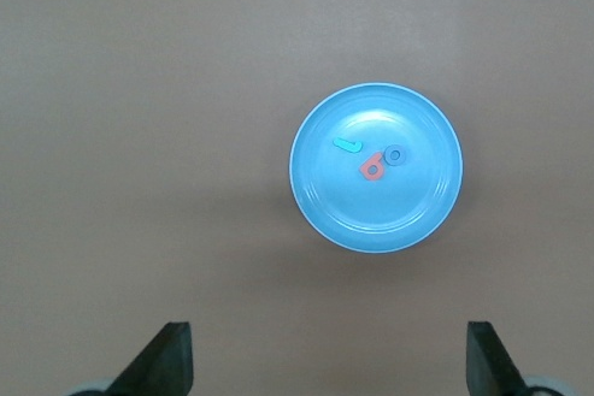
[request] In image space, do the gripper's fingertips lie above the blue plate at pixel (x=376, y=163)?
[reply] no
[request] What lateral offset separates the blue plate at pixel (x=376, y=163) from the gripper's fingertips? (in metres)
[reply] 0.029 right
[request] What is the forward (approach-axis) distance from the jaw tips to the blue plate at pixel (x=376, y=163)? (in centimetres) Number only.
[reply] 39.0
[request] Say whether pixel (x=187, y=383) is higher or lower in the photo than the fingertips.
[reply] lower
